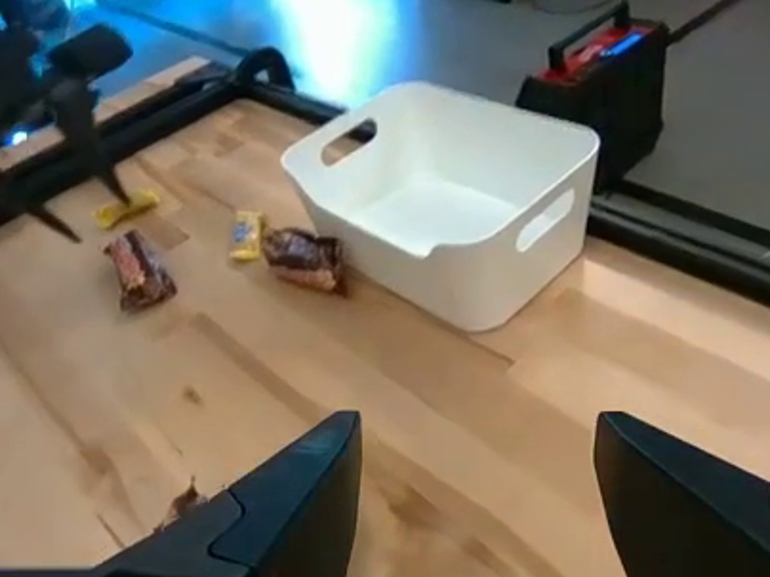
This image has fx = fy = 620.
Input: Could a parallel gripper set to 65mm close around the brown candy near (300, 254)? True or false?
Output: true
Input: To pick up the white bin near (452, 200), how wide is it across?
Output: I'd put it at 220mm.
